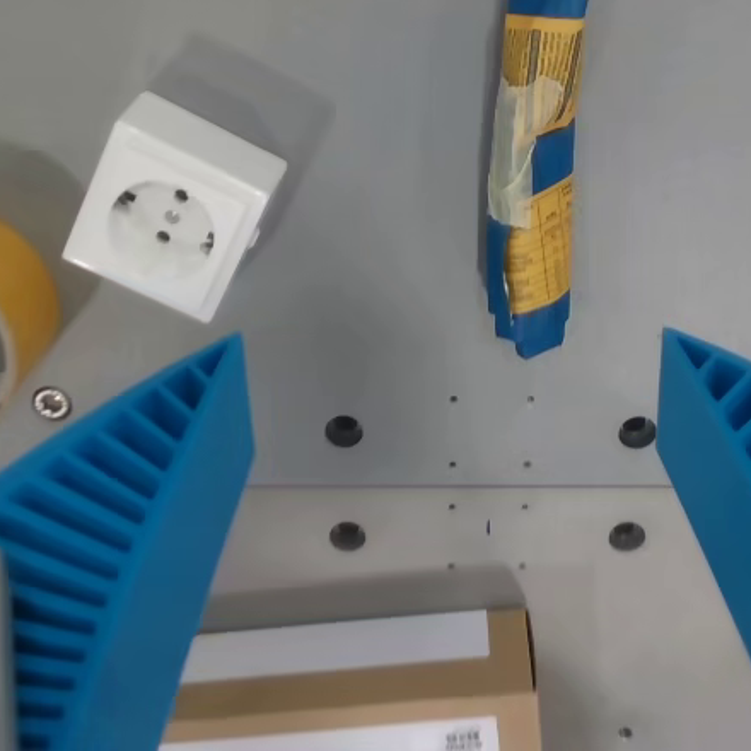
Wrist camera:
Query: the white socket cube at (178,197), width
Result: Around 6.3cm, I'd say.
